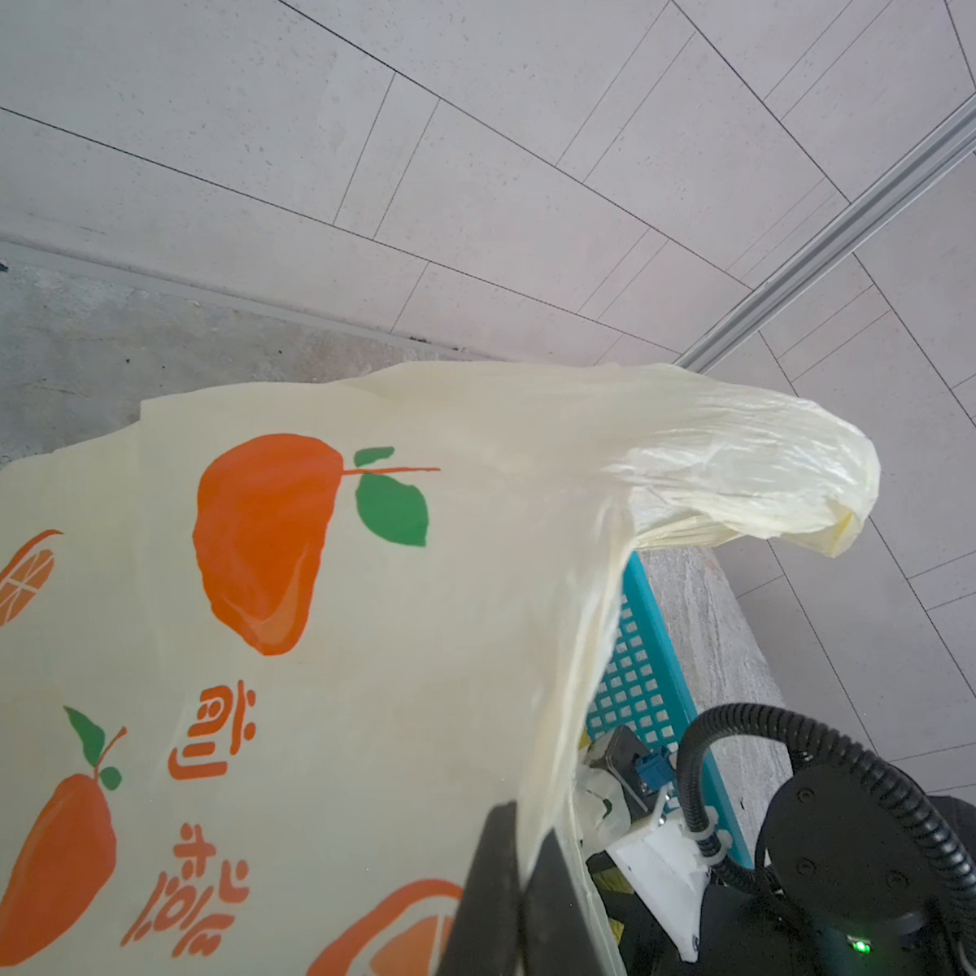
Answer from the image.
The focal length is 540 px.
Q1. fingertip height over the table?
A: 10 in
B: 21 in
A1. A: 10 in

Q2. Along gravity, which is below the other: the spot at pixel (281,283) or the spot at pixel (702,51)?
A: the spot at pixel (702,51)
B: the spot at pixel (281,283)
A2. B: the spot at pixel (281,283)

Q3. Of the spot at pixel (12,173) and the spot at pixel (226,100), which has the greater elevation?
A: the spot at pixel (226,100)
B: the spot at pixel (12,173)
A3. A: the spot at pixel (226,100)

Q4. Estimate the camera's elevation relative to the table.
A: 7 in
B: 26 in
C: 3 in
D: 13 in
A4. D: 13 in

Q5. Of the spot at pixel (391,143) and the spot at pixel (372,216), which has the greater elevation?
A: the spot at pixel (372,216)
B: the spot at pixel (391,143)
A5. B: the spot at pixel (391,143)

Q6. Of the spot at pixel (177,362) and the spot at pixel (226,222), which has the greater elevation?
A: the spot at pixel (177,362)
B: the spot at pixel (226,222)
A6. B: the spot at pixel (226,222)

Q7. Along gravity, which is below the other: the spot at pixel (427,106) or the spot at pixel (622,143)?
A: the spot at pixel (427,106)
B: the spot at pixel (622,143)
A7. A: the spot at pixel (427,106)

